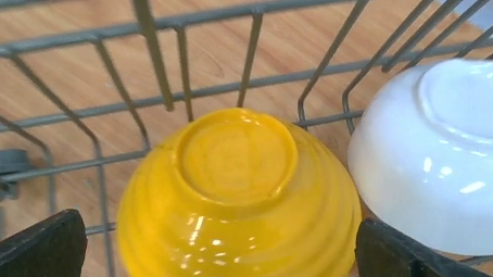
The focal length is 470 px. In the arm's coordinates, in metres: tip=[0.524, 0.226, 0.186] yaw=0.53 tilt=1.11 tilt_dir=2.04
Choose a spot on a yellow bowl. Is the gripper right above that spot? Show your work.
Yellow bowl: at (240, 210)
Spot straight below the gripper: (211, 236)
Gap right in the picture ≈ 0.011 m
Gap up in the picture ≈ 0.010 m
Picture right, in the arm's axes = (cos(yaw), sin(yaw)) = (cos(0.53), sin(0.53)) = (0.863, 0.506)
Picture up, in the arm's axes = (-sin(yaw), cos(yaw)) = (-0.506, 0.863)
Move = gap right × picture right + gap up × picture up = 0.011 × (0.863, 0.506) + 0.010 × (-0.506, 0.863) = (0.004, 0.014) m
Target = tip + move = (0.524, 0.226) + (0.004, 0.014) = (0.528, 0.240) m
Length of the move = √(0.004² + 0.014²) = 0.015 m
Lined up (within 0.02 m)? 0.015 < 0.02, so yes
